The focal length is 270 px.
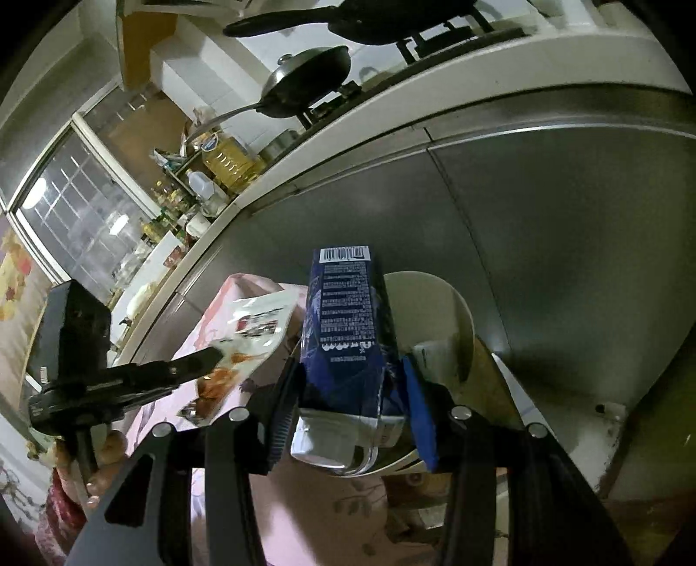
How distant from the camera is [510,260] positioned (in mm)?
321

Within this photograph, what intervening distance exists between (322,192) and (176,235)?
39.27 inches

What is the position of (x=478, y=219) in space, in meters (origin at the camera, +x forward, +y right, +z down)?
(0.309, 0.167, -0.102)

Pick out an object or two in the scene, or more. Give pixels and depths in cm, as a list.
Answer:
- blue carton (344,314): 13.1 cm

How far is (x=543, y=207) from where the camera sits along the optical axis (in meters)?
0.23

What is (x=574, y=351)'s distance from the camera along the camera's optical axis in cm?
34.0

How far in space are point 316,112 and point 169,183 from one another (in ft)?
3.18

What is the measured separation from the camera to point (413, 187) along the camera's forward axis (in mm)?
341

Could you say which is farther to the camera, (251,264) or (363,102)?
(251,264)

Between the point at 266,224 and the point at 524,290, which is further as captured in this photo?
the point at 266,224

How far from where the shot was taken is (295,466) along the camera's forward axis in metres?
0.18

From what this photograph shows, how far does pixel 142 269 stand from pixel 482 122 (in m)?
1.42

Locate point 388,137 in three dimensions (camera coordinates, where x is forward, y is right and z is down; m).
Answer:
(0.296, 0.050, -0.205)

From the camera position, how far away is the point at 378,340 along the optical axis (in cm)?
11.9

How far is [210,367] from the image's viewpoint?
0.542 feet

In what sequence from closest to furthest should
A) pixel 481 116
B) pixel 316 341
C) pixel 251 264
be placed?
1. pixel 316 341
2. pixel 481 116
3. pixel 251 264

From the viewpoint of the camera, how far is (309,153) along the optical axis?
0.40m

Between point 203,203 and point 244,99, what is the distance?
53.8 cm
